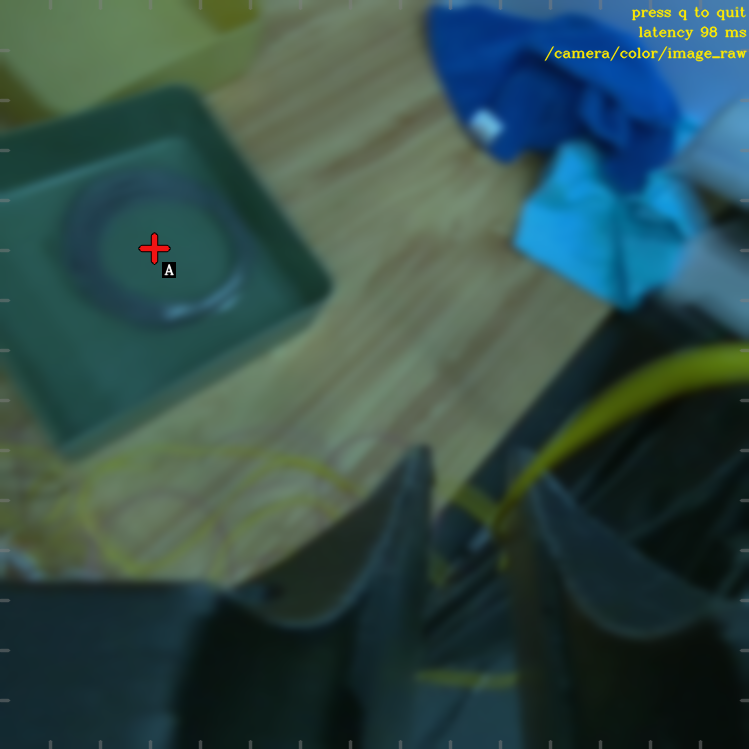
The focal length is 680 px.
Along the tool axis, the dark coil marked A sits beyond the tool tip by 292 millimeters.
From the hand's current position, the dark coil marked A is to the left.
